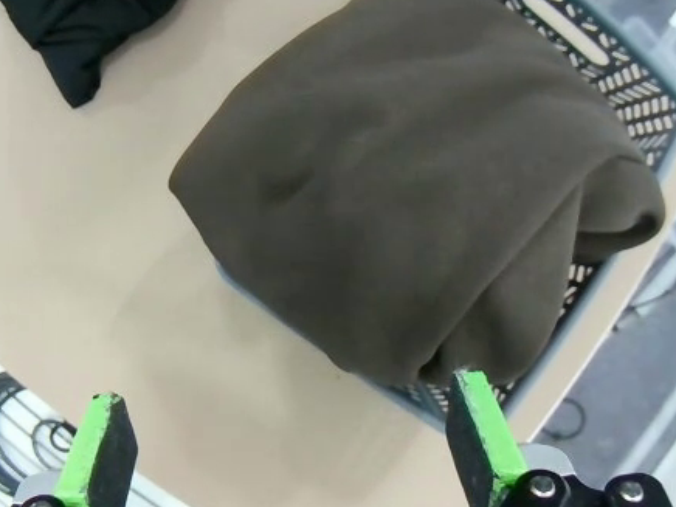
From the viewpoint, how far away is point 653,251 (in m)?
0.493

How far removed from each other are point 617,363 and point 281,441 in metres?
1.276

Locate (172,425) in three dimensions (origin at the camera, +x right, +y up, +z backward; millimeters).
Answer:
(-143, -151, -465)

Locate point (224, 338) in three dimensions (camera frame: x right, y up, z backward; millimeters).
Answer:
(-95, -72, -465)

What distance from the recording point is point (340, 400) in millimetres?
476

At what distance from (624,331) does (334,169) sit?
1.436 m

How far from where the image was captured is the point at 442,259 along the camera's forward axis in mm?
237

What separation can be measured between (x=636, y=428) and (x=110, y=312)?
60.46 inches

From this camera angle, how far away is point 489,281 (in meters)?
0.227

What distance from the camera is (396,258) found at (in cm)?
24.6

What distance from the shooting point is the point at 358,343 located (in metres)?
0.275

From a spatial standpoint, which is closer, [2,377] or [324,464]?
[324,464]

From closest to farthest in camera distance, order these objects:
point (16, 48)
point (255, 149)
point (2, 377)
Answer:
1. point (255, 149)
2. point (16, 48)
3. point (2, 377)

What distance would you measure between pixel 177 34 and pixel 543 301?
37.4 cm

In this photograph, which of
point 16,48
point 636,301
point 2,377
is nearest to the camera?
point 16,48

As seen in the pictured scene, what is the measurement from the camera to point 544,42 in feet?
1.015

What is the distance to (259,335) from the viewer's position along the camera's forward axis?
1.532 ft

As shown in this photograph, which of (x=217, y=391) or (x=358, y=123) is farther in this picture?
(x=217, y=391)

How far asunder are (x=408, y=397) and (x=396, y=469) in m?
0.161

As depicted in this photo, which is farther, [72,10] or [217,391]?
[217,391]

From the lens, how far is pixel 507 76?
261 mm

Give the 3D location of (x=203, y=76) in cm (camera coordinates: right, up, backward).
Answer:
(-11.2, 14.9, -45.1)

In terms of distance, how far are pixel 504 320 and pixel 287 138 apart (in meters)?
0.131
